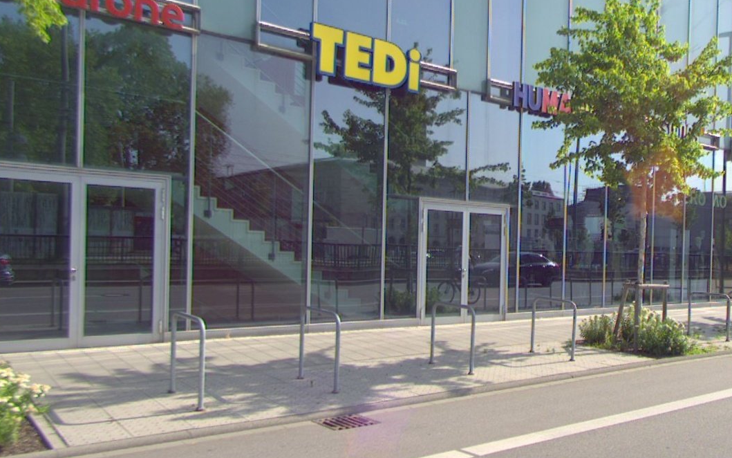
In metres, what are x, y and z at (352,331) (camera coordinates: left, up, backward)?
(0.21, -1.70, -12.01)

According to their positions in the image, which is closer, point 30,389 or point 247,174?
point 30,389

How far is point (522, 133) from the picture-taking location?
48.1 ft

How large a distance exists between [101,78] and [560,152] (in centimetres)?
773

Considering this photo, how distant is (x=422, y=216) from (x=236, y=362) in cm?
530

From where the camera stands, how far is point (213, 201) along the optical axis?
11.7m

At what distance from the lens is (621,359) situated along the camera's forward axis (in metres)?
9.78

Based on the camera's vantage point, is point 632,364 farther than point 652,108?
No

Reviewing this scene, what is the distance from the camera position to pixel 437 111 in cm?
1701

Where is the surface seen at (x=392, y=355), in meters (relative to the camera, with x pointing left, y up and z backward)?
(-0.40, -1.75, -9.86)

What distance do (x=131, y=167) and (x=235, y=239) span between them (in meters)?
2.08

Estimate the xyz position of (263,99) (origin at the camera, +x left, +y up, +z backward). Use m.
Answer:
(1.70, 2.13, -12.21)

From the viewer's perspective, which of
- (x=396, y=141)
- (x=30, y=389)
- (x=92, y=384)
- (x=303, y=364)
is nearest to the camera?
(x=30, y=389)

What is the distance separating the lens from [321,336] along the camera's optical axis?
11374mm

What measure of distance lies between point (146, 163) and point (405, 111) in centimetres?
736

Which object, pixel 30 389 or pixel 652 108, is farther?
pixel 652 108

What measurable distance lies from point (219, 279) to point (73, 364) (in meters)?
5.33

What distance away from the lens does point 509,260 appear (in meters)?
14.5

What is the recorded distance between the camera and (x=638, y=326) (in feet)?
35.5

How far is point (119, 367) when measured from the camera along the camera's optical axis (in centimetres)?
873

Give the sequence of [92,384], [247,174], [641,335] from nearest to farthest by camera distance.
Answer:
1. [92,384]
2. [641,335]
3. [247,174]

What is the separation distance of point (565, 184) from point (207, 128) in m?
7.72

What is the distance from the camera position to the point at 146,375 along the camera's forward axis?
8.32 meters
